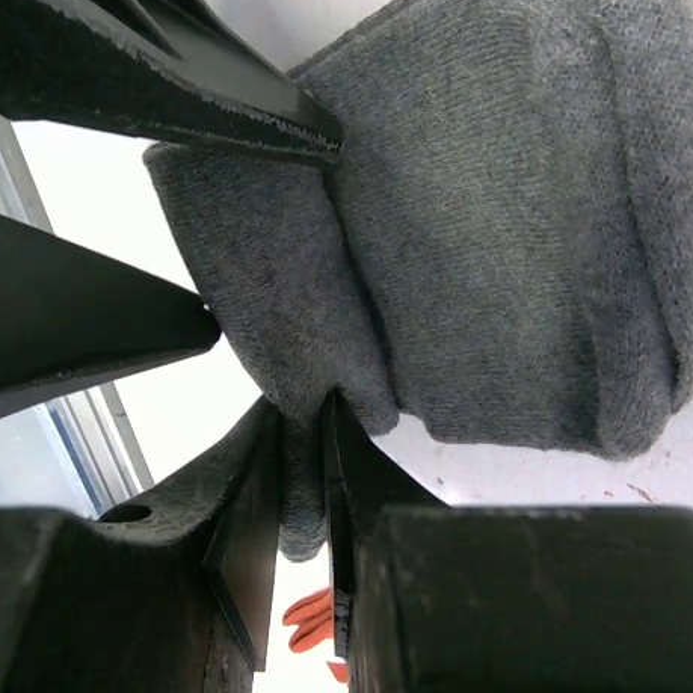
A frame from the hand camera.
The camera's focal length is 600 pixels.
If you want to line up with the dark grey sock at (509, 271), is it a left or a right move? Right
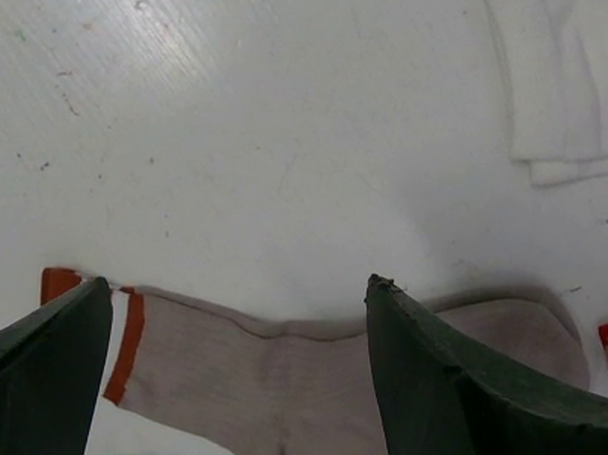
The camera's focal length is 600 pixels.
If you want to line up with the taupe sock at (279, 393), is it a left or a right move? Right
